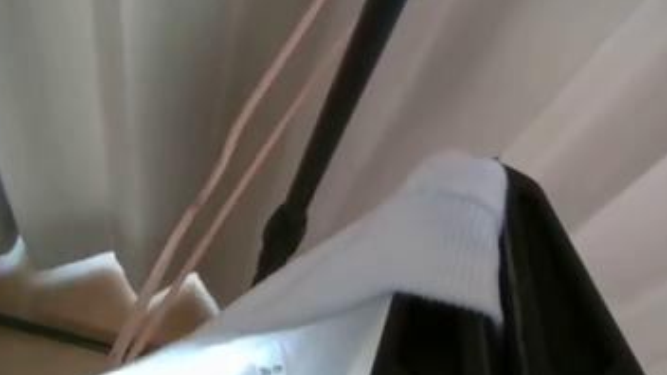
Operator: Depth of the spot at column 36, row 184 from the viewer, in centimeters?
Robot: 100.6cm
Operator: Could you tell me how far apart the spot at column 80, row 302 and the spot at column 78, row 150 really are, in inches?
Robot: 17.1in
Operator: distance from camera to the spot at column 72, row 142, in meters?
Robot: 0.948m
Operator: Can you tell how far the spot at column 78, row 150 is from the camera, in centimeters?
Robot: 96.6cm
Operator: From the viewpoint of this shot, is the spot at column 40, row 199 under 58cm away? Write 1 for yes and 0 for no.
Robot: 0
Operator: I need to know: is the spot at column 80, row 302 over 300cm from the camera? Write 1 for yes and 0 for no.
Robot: 0
